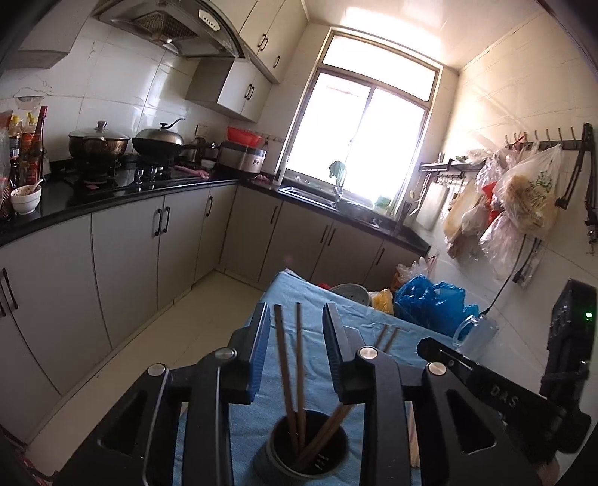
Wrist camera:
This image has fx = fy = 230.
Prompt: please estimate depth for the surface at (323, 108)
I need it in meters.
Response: 1.874 m.

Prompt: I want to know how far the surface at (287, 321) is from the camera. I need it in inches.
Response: 18.8 in.

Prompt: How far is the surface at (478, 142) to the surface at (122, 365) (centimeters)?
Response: 235.7 cm.

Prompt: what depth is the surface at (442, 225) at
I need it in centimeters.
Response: 117.4 cm.

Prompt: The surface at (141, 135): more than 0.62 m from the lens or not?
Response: Yes.

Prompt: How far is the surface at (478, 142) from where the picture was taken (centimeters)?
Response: 100.5 cm.

